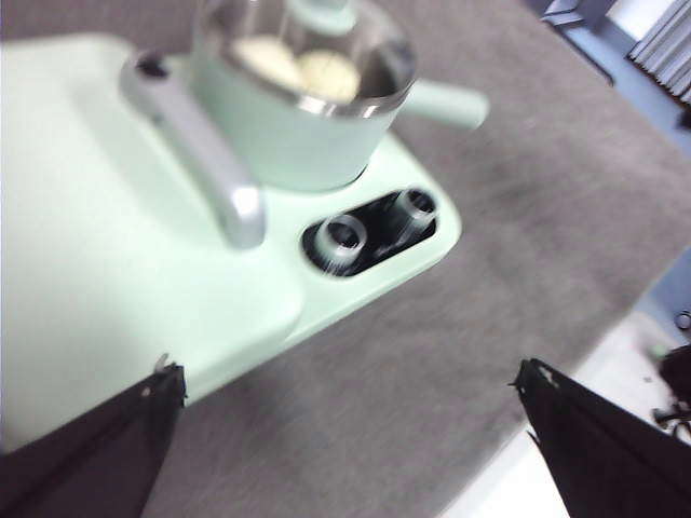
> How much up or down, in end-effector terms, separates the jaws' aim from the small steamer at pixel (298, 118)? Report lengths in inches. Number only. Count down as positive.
-1.8
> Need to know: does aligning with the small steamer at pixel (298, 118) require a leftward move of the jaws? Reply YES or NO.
YES
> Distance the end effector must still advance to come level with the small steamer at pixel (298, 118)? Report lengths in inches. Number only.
8.4
